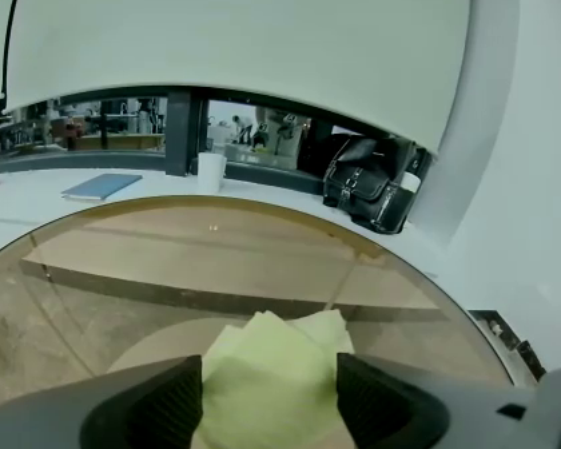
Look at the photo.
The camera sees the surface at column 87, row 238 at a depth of 22cm.
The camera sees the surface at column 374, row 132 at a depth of 72cm.
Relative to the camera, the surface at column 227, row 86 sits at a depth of 52cm.
